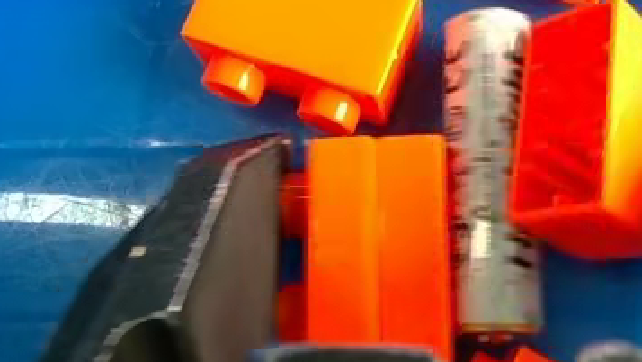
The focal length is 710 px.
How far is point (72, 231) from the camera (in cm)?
10.4
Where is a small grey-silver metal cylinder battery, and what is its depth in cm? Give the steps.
Location: (491, 166)
Edge pixels: (485, 10), (497, 333)
Apparent span = √((497 − 485)² + (333 − 10)²) = 323 px
Actual span ≈ 4.5 cm
Distance from the camera = focal length × actual span ÷ apparent span = 710 × 4.5 ÷ 323 = 9.9 cm
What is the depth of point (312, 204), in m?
0.093
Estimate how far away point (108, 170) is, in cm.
10.7
